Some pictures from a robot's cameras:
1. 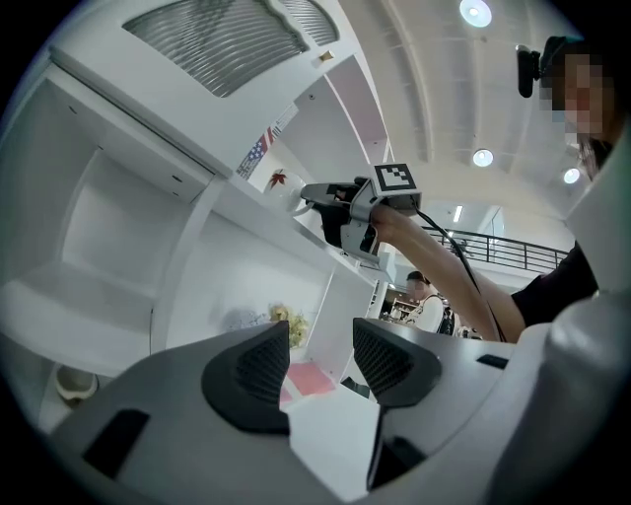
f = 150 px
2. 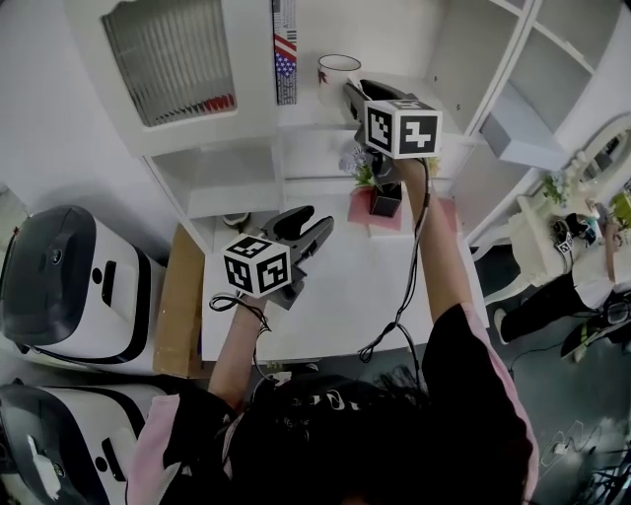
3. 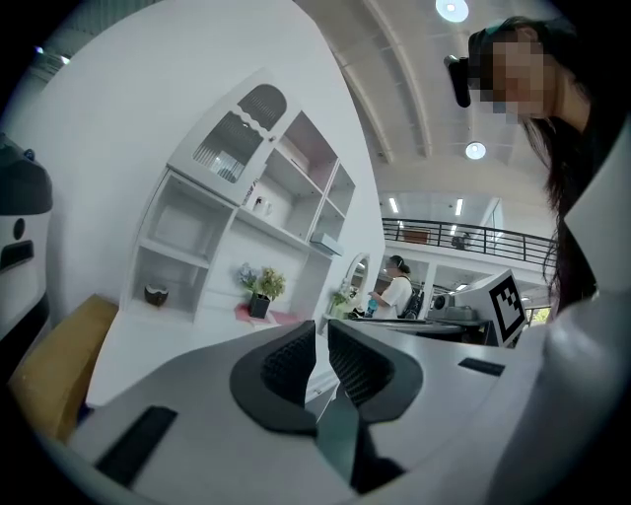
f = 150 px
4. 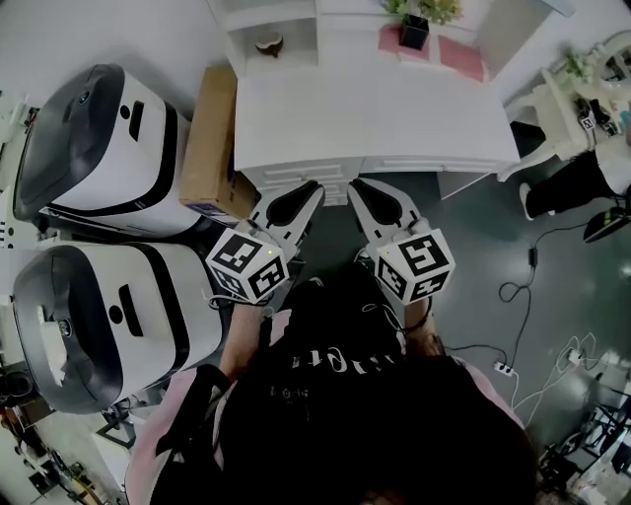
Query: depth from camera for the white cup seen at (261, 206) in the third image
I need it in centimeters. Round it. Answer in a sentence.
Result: I'd say 65 cm.
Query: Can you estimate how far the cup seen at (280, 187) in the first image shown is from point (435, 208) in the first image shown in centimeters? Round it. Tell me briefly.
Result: 668 cm
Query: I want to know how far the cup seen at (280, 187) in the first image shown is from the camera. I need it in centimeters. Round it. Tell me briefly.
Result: About 26 cm.
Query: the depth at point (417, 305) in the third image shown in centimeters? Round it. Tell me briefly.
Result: Somewhere near 125 cm.
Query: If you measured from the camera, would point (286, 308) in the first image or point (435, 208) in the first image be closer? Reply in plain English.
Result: Point (286, 308) in the first image, by the look of it.
